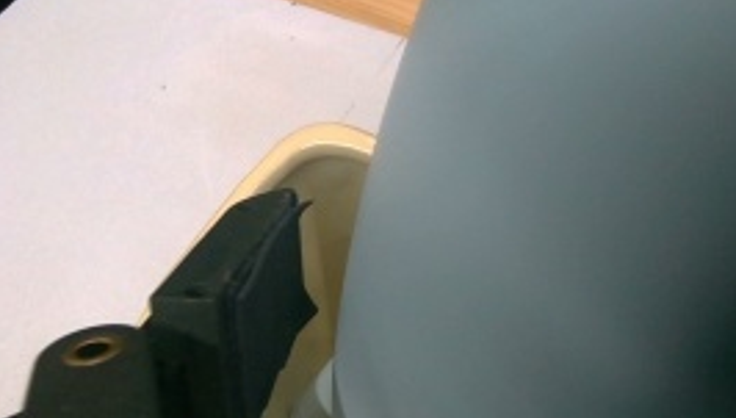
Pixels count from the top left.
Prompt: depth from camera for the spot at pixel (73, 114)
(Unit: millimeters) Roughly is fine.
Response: 354 millimetres

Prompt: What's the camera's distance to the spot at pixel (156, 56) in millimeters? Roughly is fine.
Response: 364 millimetres

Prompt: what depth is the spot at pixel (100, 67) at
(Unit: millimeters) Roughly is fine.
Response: 370 millimetres

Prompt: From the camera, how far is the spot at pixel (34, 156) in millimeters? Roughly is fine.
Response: 343 millimetres

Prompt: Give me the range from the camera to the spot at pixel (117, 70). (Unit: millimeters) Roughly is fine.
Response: 365 millimetres

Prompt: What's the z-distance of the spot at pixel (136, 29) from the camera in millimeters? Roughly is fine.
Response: 382 millimetres

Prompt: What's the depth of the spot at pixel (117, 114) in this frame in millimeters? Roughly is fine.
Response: 345 millimetres

